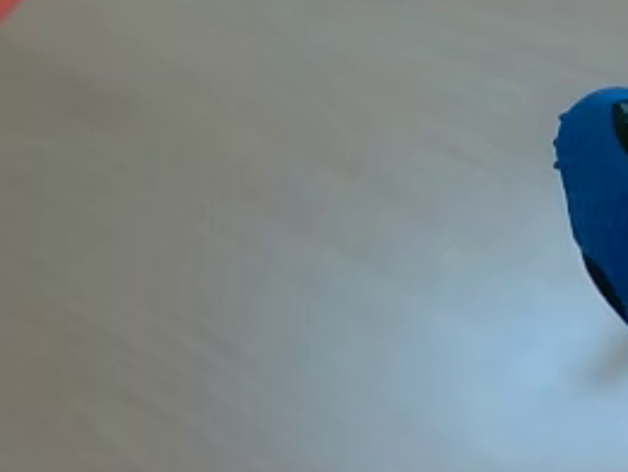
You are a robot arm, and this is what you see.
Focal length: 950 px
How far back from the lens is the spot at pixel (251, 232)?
0.348 m

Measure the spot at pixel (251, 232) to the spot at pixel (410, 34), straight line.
0.113 m

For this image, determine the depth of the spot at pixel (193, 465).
0.313 m

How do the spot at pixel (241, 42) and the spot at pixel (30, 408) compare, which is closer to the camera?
the spot at pixel (30, 408)

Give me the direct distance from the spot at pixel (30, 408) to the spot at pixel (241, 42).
0.164 m

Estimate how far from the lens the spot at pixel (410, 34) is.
0.393 m

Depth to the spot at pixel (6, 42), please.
0.371 m

